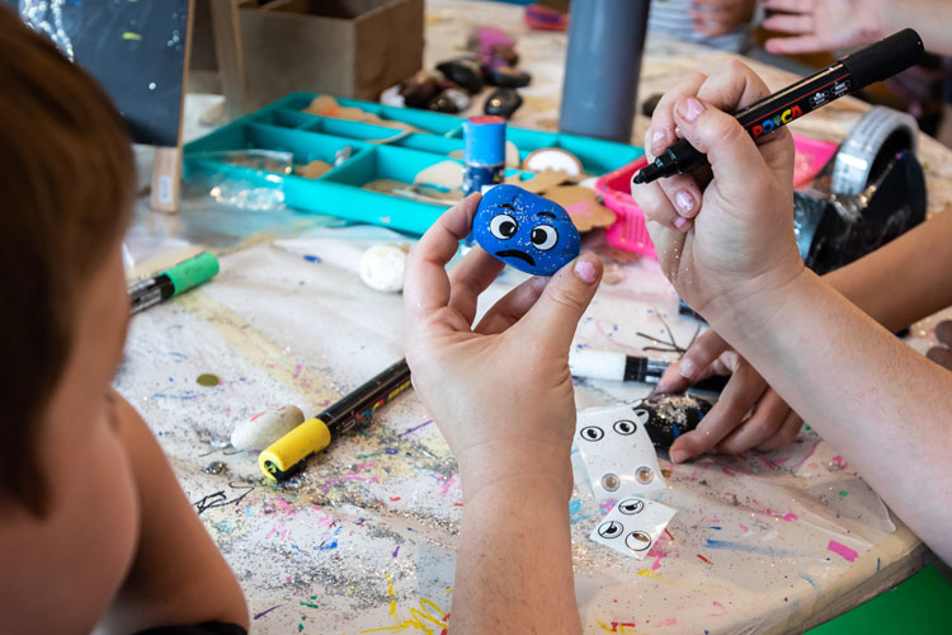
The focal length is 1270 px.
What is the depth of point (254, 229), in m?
0.862
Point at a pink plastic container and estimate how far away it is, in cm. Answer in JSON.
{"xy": [634, 213], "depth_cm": 81.8}
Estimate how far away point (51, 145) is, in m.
0.398
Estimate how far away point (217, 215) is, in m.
0.879
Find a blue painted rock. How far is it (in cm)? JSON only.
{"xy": [526, 230], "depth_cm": 57.8}
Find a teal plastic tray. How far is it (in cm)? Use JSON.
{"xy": [367, 158], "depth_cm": 91.2}
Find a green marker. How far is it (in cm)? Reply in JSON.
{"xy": [173, 281], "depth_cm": 76.0}
